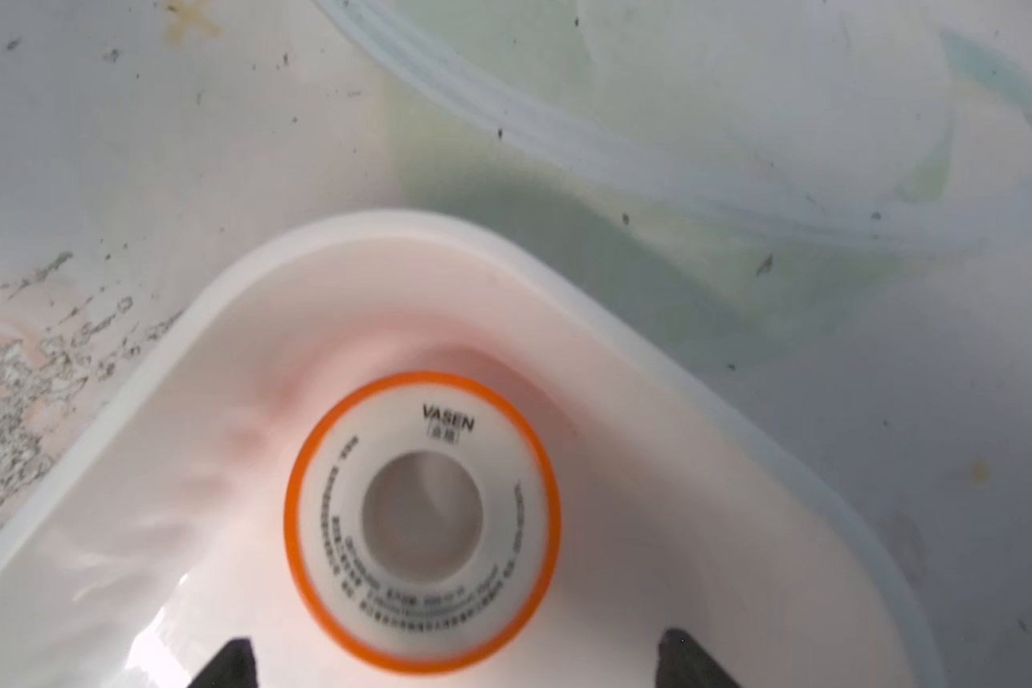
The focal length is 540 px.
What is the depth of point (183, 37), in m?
0.198
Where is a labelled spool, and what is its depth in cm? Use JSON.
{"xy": [368, 522], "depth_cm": 13.9}
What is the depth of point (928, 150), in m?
0.188
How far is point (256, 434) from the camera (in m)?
0.162
